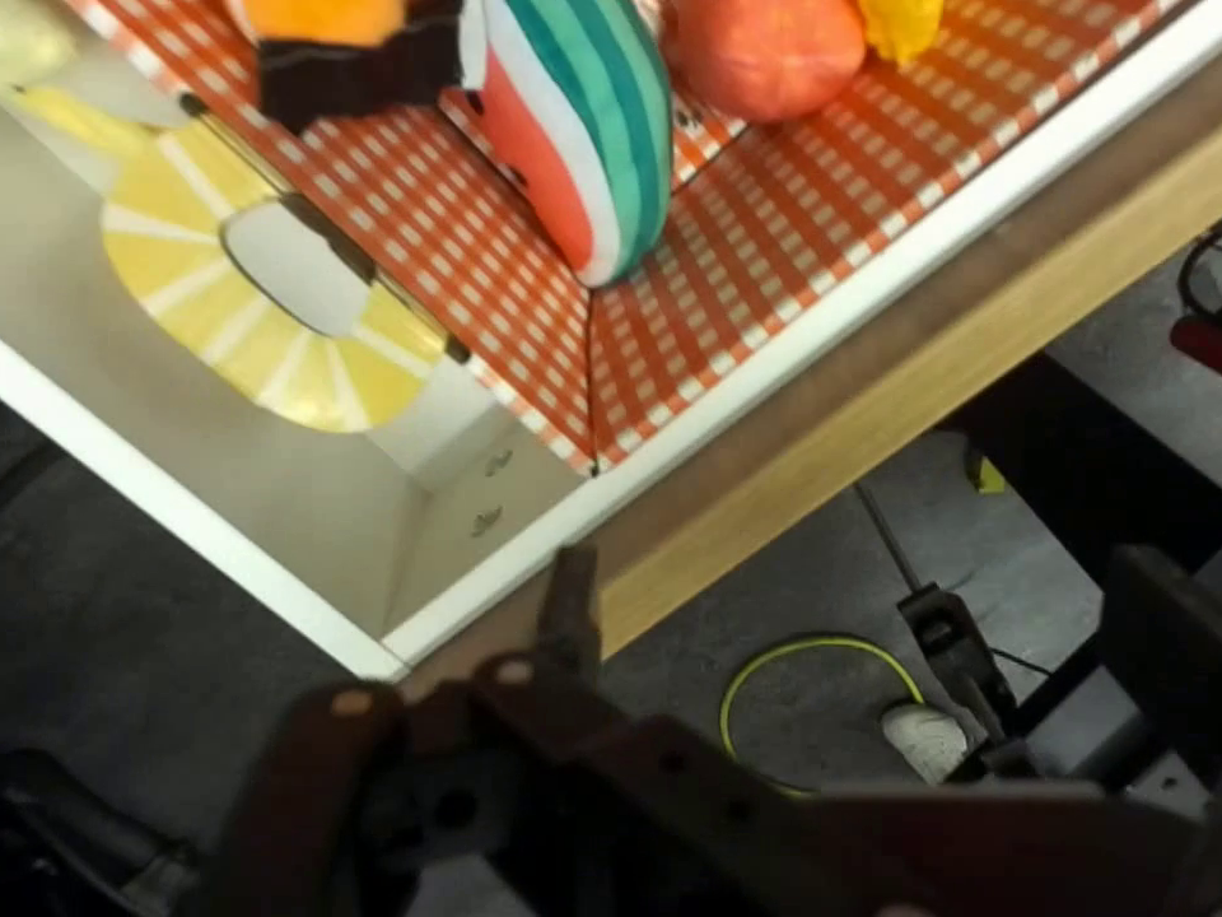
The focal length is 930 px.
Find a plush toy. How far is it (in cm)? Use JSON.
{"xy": [768, 52], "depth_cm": 24.8}
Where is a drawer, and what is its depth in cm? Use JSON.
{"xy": [378, 530], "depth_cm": 30.4}
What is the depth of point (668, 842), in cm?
8.3
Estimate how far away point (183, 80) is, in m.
0.203
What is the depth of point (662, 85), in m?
0.256
